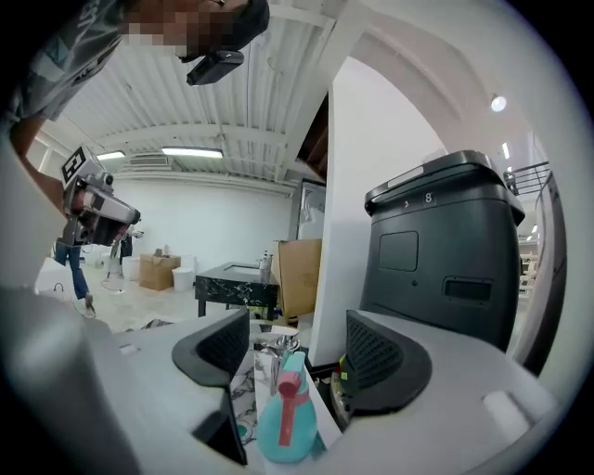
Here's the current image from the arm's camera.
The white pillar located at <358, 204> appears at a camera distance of 0.78 meters.
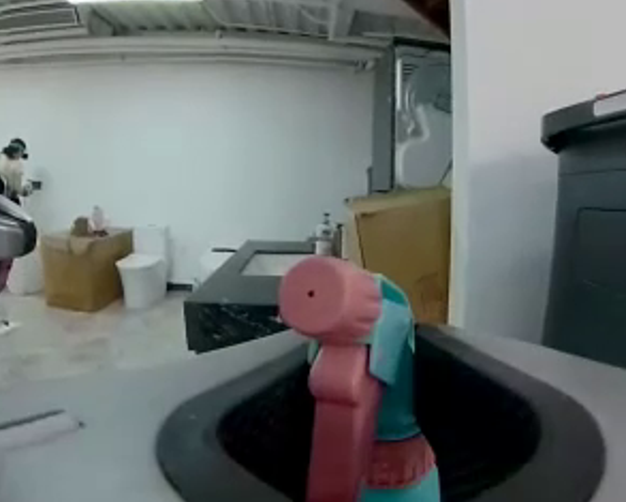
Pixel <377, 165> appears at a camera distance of 1.86 meters.
